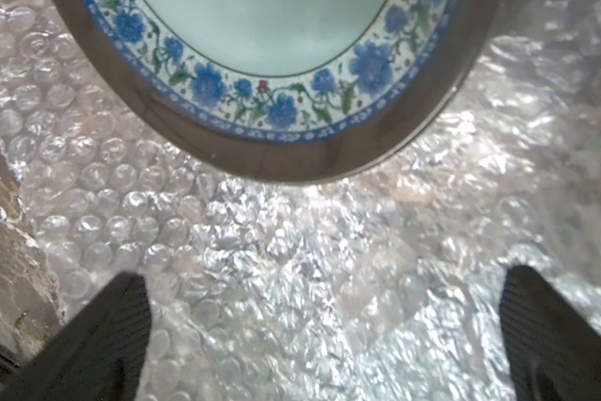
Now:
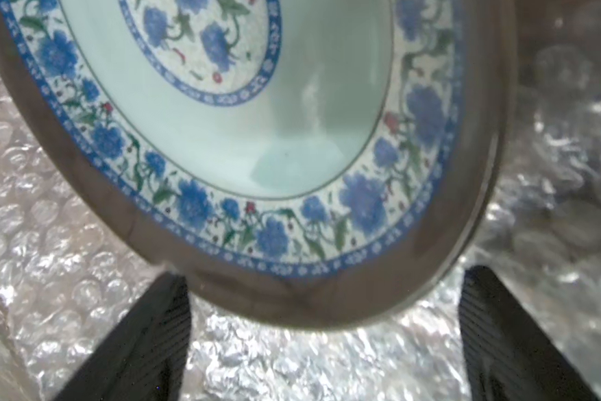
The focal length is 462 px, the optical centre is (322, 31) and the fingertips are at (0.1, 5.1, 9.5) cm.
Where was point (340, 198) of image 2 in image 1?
[350, 67]
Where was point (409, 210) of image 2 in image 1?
[414, 64]
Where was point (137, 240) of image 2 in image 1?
[152, 117]
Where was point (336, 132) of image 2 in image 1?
[351, 8]
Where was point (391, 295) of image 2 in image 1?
[391, 140]
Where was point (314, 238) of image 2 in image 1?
[322, 107]
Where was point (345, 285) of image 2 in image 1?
[349, 140]
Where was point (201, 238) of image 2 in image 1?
[214, 115]
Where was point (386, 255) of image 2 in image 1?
[389, 107]
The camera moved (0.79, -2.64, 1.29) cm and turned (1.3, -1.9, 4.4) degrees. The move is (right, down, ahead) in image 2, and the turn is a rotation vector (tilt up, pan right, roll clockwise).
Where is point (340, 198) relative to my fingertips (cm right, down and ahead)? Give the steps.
Same point in image 1: (350, 67)
Lens distortion: small
Without the rotation = (350, 67) rotated by (-1.3, 1.9, -4.4) degrees = (369, 75)
Shift in y = 75 - 198 = -123 px
Pixels from centre = 75 - 31 = 44 px
Depth = (focal length · move down - pixels from centre · move ahead) / shift = (462 · (-2.64) - 44 · 1.29) / (-123) = (-1219.68 - 56.76) / (-123) = -1276.44 / (-123) = 10.4 cm
Right of the camera ≈ 0.4 cm
Down from the camera ≈ 3.5 cm
From the fingertips = (right, down, depth) - fingertips = (0.4, 3.5, 10.4) - (0.1, 5.1, 9.5) = (0.3, -1.6, 0.9) cm
Between the fingers? maybe
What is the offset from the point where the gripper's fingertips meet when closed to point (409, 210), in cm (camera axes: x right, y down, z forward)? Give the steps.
Same point in image 1: (414, 64)
Lens distortion: small
Without the rotation = (414, 64) rotated by (-1.3, 1.9, -4.4) degrees = (433, 67)
Shift in y = 67 - 210 = -143 px
Pixels from centre = 67 - 31 = 36 px
Depth = (focal length · move down - pixels from centre · move ahead) / shift = (462 · (-2.64) - 36 · 1.29) / (-143) = (-1219.68 - 46.44) / (-143) = -1266.12 / (-143) = 8.9 cm
Right of the camera ≈ 1.7 cm
Down from the camera ≈ 3.2 cm
From the fingertips = (right, down, depth) - fingertips = (1.7, 3.2, 8.9) - (0.1, 5.1, 9.5) = (1.6, -1.9, -0.6) cm
Between the fingers? no
